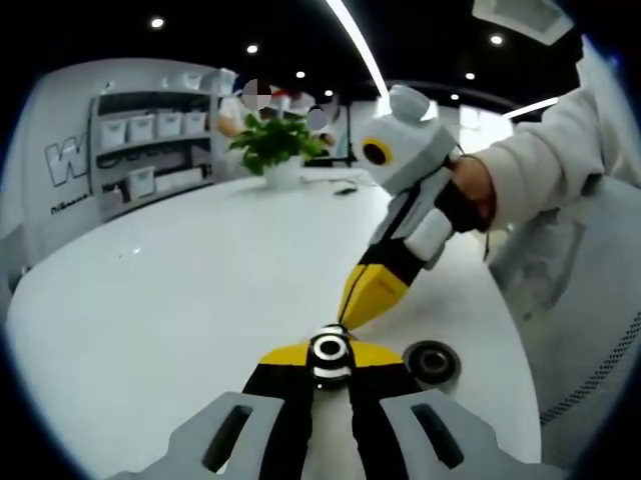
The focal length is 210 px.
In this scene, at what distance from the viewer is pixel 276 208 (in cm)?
51.4

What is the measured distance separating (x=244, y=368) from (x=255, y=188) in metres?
0.84

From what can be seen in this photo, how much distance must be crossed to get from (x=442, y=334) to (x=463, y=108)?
5.86 metres

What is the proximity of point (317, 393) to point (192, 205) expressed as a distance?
72.4 cm

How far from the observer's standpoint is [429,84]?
3.11 m

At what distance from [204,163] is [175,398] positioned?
122.33 inches

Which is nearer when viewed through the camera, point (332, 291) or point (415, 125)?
point (415, 125)

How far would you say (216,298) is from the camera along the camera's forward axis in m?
0.19

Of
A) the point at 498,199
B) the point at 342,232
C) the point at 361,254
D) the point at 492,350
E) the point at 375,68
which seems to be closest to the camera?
the point at 492,350

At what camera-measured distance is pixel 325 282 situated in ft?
0.73

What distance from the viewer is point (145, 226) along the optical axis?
43.7cm

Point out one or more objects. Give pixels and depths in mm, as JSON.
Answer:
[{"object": "wheel", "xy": [331, 354], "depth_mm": 122}]

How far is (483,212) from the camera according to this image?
15.3cm

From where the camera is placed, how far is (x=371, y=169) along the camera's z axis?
18.3 centimetres

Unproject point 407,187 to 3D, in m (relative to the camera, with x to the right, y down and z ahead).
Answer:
(0.072, -0.052, 0.176)

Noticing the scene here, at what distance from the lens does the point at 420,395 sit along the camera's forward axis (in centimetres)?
5.4

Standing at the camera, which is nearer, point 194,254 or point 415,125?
point 415,125

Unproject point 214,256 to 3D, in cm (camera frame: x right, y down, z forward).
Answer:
(-16.1, 1.6, 27.8)
